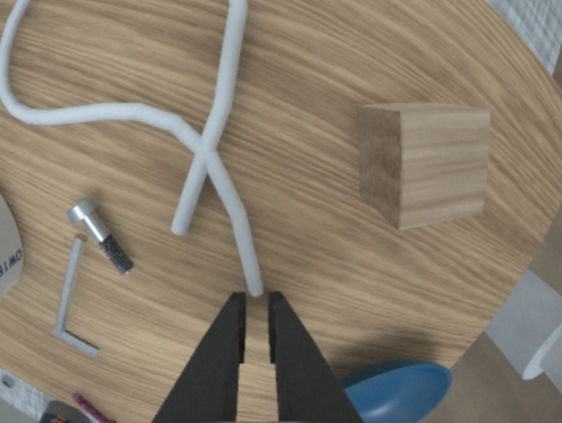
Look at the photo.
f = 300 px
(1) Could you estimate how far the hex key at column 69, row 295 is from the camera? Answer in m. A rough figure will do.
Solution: About 0.12 metres from the camera.
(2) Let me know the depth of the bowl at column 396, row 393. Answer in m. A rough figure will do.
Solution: Approximately 0.18 metres.
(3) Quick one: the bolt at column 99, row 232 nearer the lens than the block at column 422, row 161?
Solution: nope
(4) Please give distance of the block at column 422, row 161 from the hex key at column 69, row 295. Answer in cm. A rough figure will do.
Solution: The distance is about 17 centimetres.
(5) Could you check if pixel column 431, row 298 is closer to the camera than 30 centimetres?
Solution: yep
